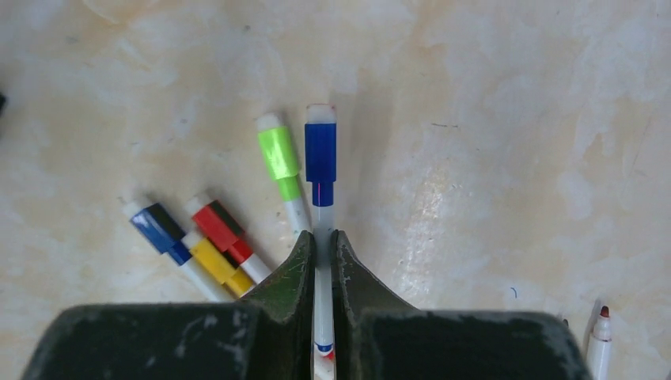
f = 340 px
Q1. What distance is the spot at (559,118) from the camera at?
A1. 160 mm from the camera.

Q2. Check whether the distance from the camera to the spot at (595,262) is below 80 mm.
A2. No.

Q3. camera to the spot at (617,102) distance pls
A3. Maybe 157 mm.

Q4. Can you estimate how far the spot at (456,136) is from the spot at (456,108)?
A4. Straight line: 13 mm.

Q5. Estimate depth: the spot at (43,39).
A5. Maybe 166 mm.

